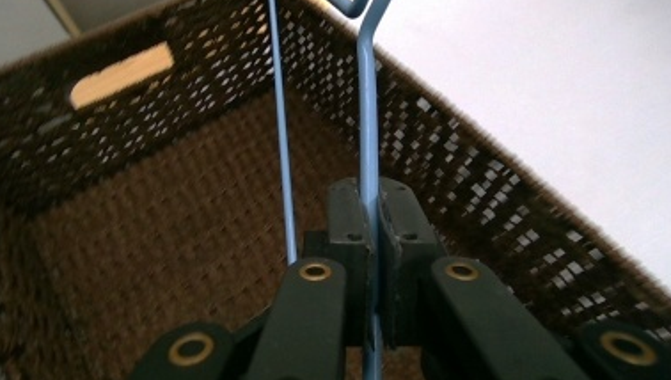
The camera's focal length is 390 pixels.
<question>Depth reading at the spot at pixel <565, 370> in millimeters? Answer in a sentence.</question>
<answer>In this image, the depth of the spot at pixel <565, 370> is roughly 49 millimetres.</answer>
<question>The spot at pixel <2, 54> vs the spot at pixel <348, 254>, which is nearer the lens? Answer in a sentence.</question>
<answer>In this photo, of the spot at pixel <2, 54> and the spot at pixel <348, 254>, the one closer to the camera is the spot at pixel <348, 254>.</answer>
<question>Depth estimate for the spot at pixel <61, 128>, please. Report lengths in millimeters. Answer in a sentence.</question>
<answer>From the look of it, the spot at pixel <61, 128> is 276 millimetres from the camera.</answer>
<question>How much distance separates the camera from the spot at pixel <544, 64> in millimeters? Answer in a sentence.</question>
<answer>The depth of the spot at pixel <544, 64> is 410 millimetres.</answer>
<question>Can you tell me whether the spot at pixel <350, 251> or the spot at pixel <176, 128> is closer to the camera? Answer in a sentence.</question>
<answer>Of the spot at pixel <350, 251> and the spot at pixel <176, 128>, the camera is closer to the spot at pixel <350, 251>.</answer>
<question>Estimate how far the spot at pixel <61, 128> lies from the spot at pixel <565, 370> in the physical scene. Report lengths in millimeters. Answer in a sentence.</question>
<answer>The segment joining the spot at pixel <565, 370> and the spot at pixel <61, 128> has a length of 330 millimetres.</answer>
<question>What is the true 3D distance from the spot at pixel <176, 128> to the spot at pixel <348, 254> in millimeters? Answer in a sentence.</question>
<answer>Taking depth into account, the spot at pixel <176, 128> and the spot at pixel <348, 254> are 312 millimetres apart.</answer>
